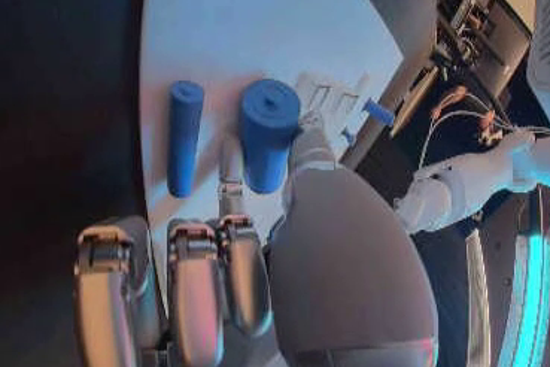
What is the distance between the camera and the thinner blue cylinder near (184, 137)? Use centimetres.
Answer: 7.9 cm.
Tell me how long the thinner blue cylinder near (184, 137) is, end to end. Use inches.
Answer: 1.9 in.
